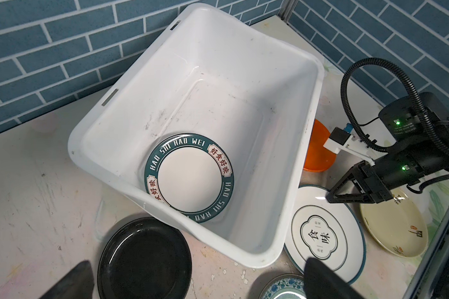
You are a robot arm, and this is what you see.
If you want to line up with the black plate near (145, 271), is it a left or a right move?
[A] left
[B] right
A
Give the along-axis distance from the fingertip plane to the black plate.
[A] 92 cm
[B] 52 cm
[C] 17 cm
[D] 30 cm
C
